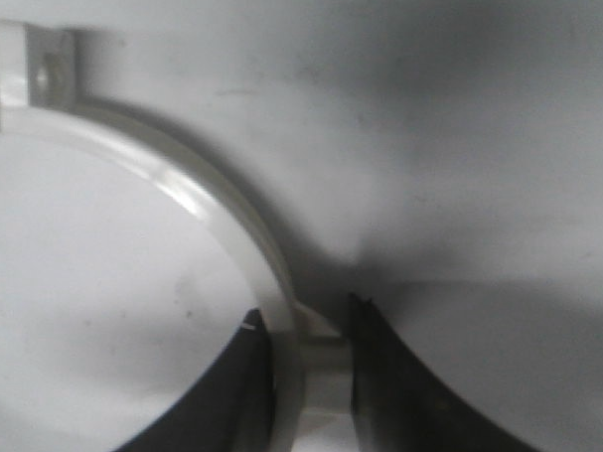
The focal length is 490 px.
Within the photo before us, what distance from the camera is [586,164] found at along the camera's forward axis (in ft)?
0.37

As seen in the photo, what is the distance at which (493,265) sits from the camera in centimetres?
12.1

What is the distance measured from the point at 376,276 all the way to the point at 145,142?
0.06 m

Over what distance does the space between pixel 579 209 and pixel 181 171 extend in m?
0.09

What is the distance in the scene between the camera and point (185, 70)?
0.11m

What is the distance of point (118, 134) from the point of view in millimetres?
96

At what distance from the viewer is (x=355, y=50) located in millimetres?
108

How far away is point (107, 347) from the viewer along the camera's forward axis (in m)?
0.13

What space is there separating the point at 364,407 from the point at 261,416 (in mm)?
21

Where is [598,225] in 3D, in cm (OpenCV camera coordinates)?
(7.0, 0.0, 11.7)

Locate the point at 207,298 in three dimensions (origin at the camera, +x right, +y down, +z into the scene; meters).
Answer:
(-0.024, 0.019, 0.128)

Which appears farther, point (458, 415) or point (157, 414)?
point (157, 414)

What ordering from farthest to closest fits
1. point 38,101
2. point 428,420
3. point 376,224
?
1. point 376,224
2. point 38,101
3. point 428,420

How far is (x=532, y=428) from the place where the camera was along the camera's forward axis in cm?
13.4

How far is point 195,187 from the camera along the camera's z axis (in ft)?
0.32

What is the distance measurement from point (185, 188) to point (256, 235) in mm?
18

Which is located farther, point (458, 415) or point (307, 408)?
point (307, 408)

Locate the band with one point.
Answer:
[190,197]
